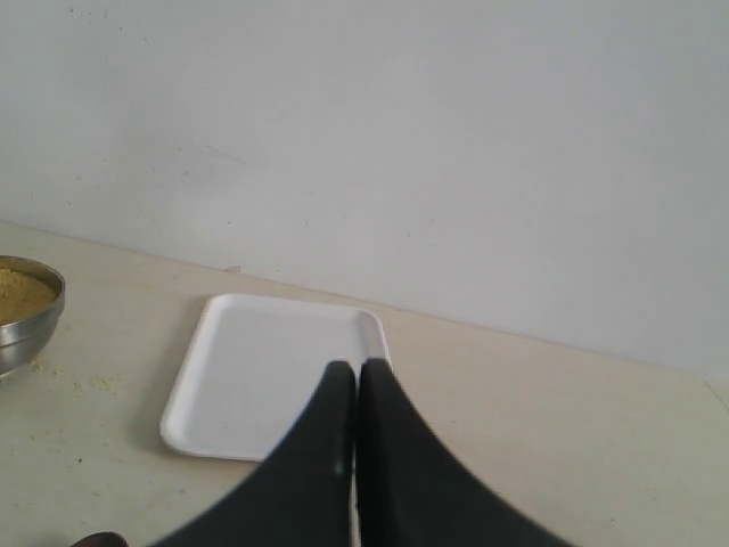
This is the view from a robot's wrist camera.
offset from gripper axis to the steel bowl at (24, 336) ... 256 millimetres left and 143 millimetres down
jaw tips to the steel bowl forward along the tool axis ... 287 millimetres
